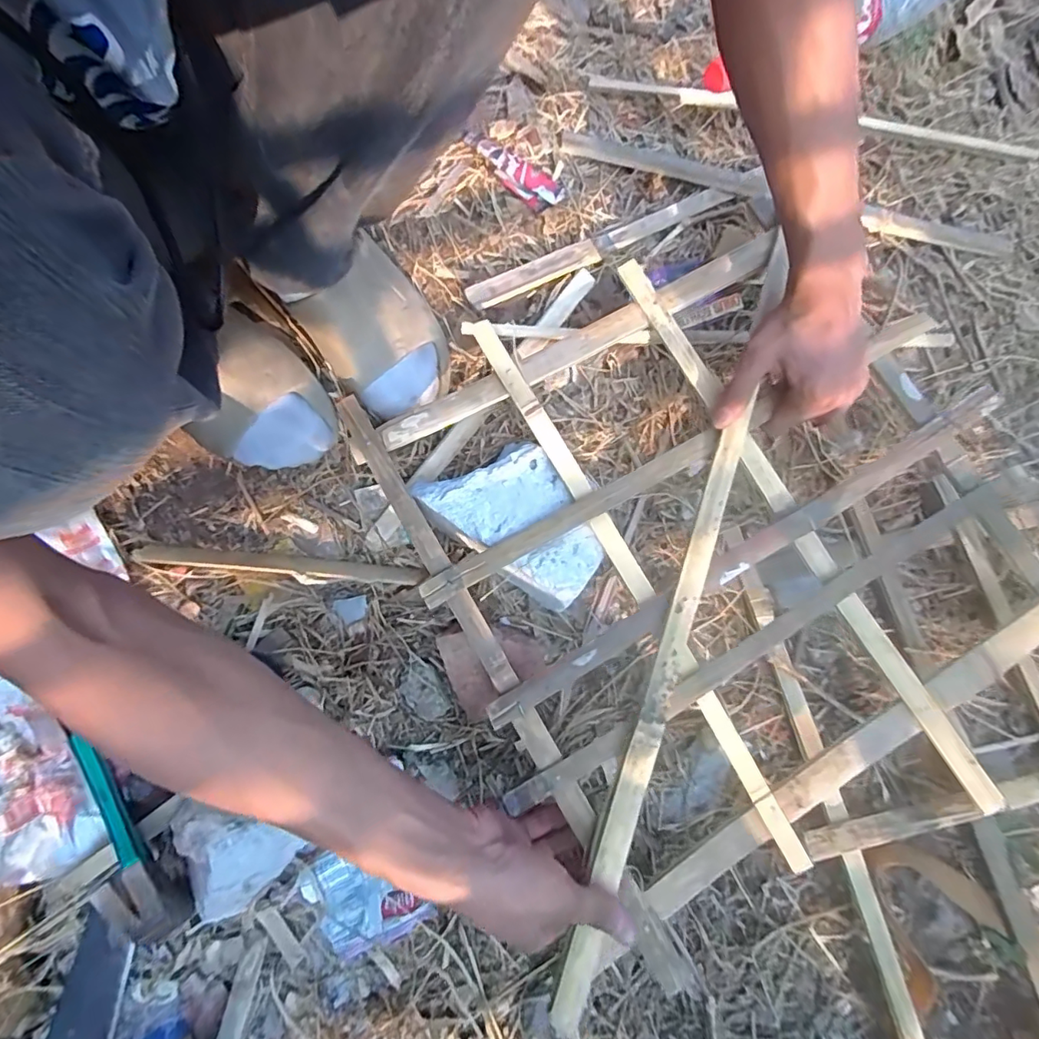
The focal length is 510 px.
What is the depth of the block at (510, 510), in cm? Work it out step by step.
Opposite edges: (415, 486), (571, 605)
True size ≈ 17.4 cm
Size in pixels = √((571 - 415)² + (605 - 486)²) = 196 px
Depth = focal length · true size / size in pixels = 510 · 17.4 / 196 = 45.3 cm
